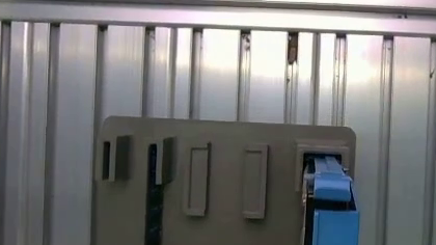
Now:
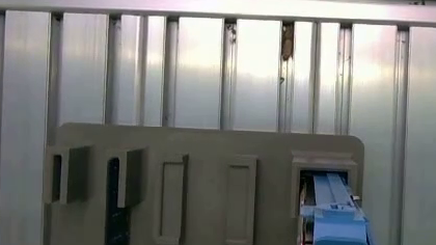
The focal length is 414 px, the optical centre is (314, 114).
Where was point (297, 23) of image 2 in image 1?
[300, 33]
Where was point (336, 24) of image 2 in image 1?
[333, 34]
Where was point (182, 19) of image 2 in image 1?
[205, 30]
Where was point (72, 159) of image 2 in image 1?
[118, 145]
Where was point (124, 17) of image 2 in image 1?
[157, 28]
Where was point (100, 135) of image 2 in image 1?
[139, 126]
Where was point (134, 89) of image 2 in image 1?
[166, 88]
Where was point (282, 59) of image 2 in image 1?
[288, 63]
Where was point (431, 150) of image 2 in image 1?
[411, 138]
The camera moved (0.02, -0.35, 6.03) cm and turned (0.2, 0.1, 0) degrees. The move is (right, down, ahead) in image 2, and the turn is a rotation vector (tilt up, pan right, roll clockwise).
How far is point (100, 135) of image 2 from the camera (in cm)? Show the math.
Same point in image 1: (139, 126)
Lens distortion: small
With the camera's turn undone = (139, 126) rotated by (-0.2, -0.1, 0) degrees = (138, 127)
Parallax in x = 138 - 100 = 38 px
Pixels from centre = 138 - 314 = -176 px
Depth = (focal length * move right - pixels from centre * move ahead) / parallax = (414 * 0.02 - (-176) * 6.03) / 38 = (8.28 - (-1061.28)) / 38 = 1069.56 / 38 = 28.1 cm
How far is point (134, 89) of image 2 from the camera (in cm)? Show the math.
Same point in image 1: (166, 88)
Lens distortion: small
With the camera's turn undone = (166, 88) rotated by (-0.2, -0.1, 0) degrees = (165, 89)
Parallax in x = 165 - 134 = 31 px
Pixels from centre = 165 - 314 = -149 px
Depth = (focal length * move right - pixels from centre * move ahead) / parallax = (414 * 0.02 - (-149) * 6.03) / 31 = (8.28 - (-898.47)) / 31 = 906.75 / 31 = 29.2 cm
